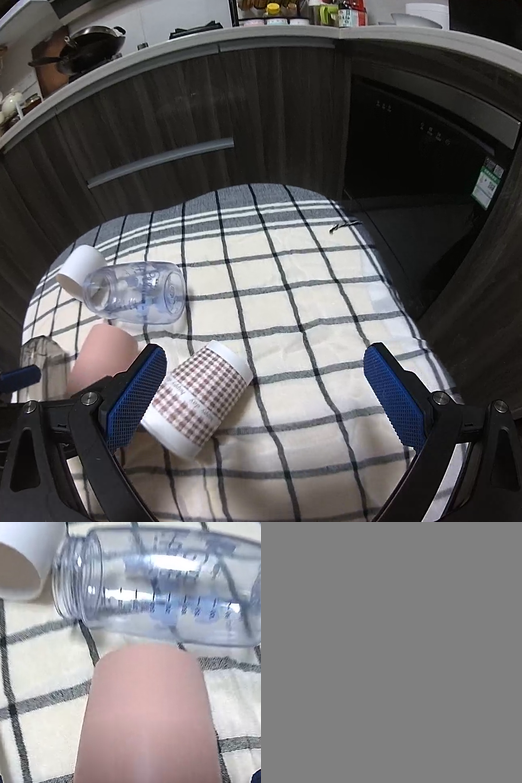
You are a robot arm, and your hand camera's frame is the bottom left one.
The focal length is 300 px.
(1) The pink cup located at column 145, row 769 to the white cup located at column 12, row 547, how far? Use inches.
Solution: 5.8 inches
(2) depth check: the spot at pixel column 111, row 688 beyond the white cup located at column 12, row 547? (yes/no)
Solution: No
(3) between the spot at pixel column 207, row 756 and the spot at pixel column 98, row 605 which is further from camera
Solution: The spot at pixel column 98, row 605
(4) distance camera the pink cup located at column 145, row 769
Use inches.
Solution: 4.3 inches
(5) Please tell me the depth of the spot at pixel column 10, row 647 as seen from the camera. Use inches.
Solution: 8.1 inches
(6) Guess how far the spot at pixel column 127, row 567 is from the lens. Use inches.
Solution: 6.1 inches
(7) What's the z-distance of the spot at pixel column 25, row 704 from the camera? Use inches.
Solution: 7.4 inches
